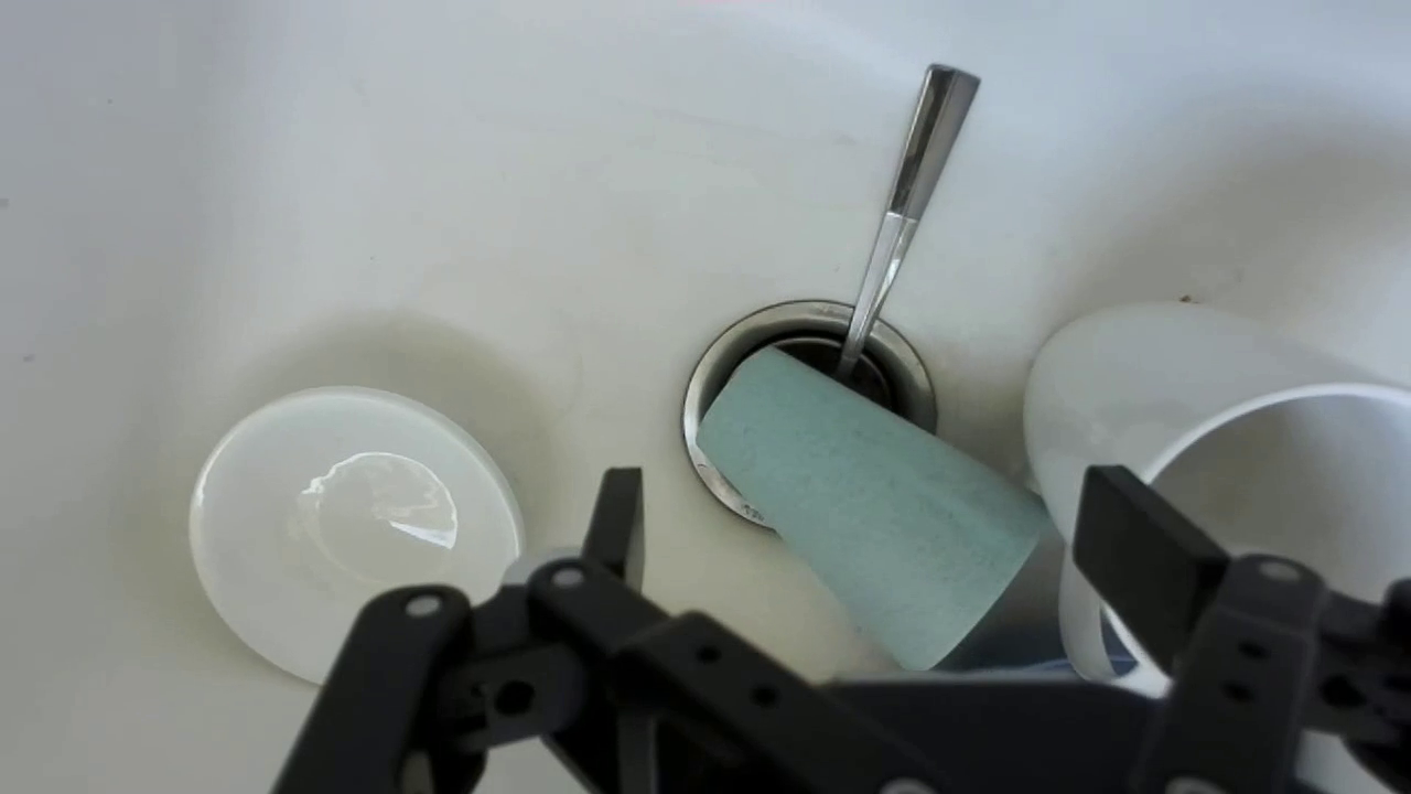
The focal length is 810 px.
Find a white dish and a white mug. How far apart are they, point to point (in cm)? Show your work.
White dish: at (353, 528), depth ~ 37.0 cm
White mug: at (1126, 376), depth ~ 25.6 cm
Gap across the image ~ 30.2 cm
Depth gap = 37.0 - 25.6 = 11.4 cm
Straight-line distance = sqrt(gap across the image**2 + depth gap**2) = sqrt(30.2**2 + 11.4**2) = 32.3 cm
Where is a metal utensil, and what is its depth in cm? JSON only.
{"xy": [919, 167], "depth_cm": 32.4}
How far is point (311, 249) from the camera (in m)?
0.34
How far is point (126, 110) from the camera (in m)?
0.29
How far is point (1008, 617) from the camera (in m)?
0.38
